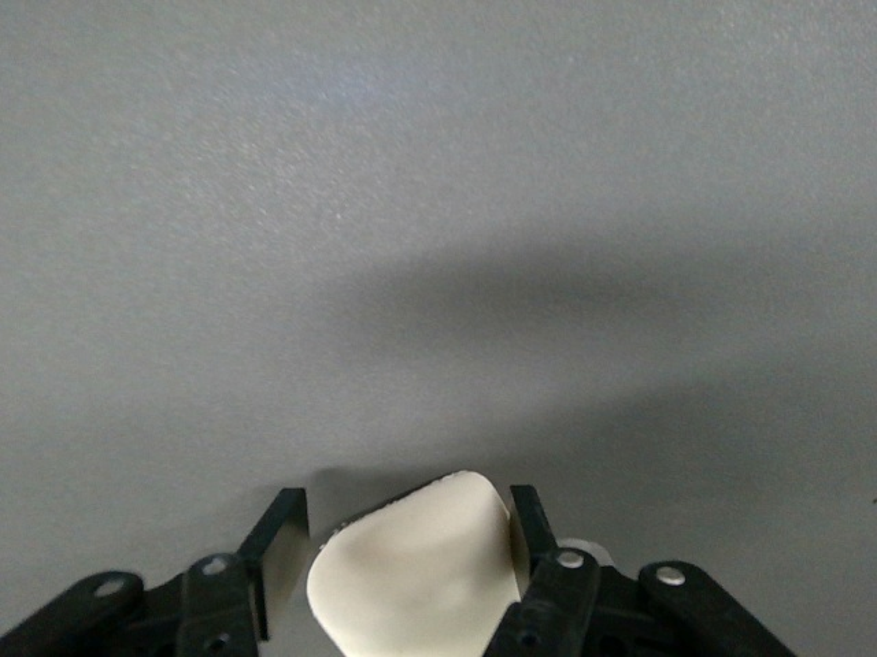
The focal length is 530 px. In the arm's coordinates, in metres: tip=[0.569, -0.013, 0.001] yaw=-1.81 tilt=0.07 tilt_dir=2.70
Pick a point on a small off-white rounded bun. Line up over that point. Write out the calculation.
Small off-white rounded bun: at (415, 581)
Spot straight below the gripper: (409, 534)
Error right in the image ~ 0.003 m
Error up in the image ~ 0.003 m
Image right, in the arm's axes = (cos(yaw), sin(yaw)) = (cos(-1.81), sin(-1.81)) = (-0.237, -0.972)
Image up, in the arm's axes = (-sin(yaw), cos(yaw)) = (0.972, -0.237)
Move = error right * image right + error up * image up = 0.003 * (-0.237, -0.972) + 0.003 * (0.972, -0.237) = (0.002, -0.004) m
New position = tip + move = (0.569, -0.013) + (0.002, -0.004) = (0.571, -0.017) m
Length of the move = sqrt(0.002**2 + (-0.004)**2) = 0.004 m
Lined up to begin with (within 0.02 m)? 0.004 < 0.02, so yes
